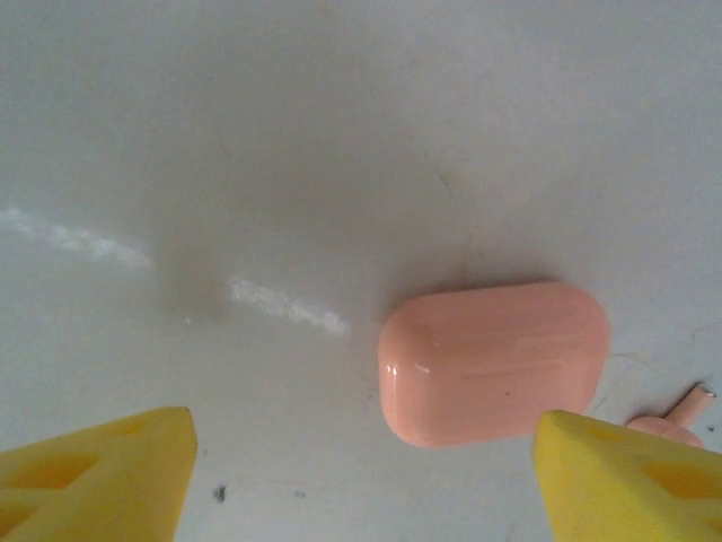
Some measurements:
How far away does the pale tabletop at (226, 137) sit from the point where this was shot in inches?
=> The z-distance from the camera to the pale tabletop at (226, 137) is 3.8 inches.
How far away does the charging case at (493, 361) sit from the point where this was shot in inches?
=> The z-distance from the camera to the charging case at (493, 361) is 4.3 inches.
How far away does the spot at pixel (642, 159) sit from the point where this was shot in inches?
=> The z-distance from the camera to the spot at pixel (642, 159) is 4.4 inches.
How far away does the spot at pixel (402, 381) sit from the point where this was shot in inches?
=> The z-distance from the camera to the spot at pixel (402, 381) is 4.3 inches.
